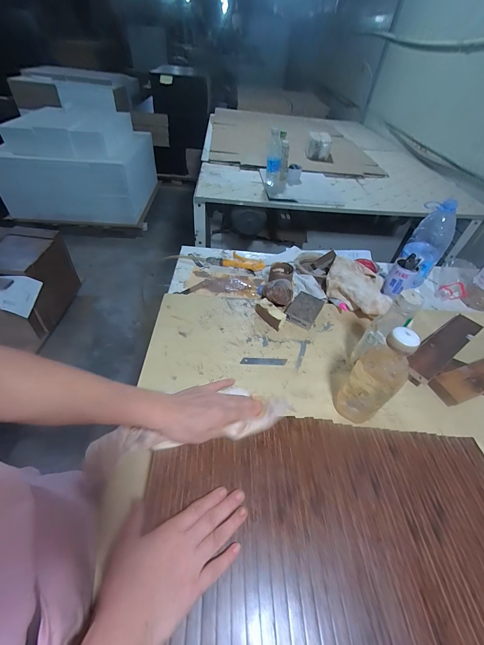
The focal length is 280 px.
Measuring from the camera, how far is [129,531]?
32.3 centimetres

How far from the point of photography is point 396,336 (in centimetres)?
39.4

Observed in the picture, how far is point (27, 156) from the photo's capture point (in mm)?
2114

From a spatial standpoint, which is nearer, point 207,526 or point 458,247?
point 207,526

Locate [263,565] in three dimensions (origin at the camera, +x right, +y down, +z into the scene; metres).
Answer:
(0.025, 0.283, 0.321)

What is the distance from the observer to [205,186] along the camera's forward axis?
1.219 meters

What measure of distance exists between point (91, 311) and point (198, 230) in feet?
3.535

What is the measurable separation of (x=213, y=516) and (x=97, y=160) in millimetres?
2489

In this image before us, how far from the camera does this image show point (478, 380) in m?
0.563

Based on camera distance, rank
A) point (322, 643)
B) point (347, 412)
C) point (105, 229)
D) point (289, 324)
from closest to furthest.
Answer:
point (322, 643) → point (347, 412) → point (289, 324) → point (105, 229)

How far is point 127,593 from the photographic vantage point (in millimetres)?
266

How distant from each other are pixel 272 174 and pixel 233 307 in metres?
0.839

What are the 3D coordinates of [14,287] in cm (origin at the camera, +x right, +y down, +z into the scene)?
(-107.4, -16.6, 130.4)

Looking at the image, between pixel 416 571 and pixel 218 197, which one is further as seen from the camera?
pixel 218 197

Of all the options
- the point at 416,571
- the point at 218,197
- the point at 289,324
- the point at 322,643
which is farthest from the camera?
the point at 218,197

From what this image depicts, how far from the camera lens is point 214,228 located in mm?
1656

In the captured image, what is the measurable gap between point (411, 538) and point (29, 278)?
168.0cm

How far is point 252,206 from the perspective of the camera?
3.913 ft

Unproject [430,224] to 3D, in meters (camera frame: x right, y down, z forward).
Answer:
(0.515, -0.269, 0.756)

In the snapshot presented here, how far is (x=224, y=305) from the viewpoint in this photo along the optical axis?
70.9cm

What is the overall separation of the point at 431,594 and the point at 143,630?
313 mm

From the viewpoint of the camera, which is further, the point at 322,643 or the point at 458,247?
the point at 458,247

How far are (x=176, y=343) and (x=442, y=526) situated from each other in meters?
0.526
